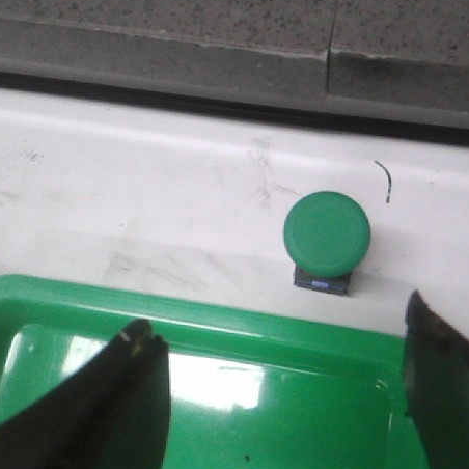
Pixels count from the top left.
Question: Estimate how much forward motion is left before the fingertips come level with the green tray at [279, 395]. (in centimeters) Leave out the unit.
Answer: 12.2

Question: hmm, the green button... left of my hand or right?
Answer: right

Question: How far should I advance the hand so its fingertips are level with the green button (centimeters)? Leave out the unit.
Answer: 10.6

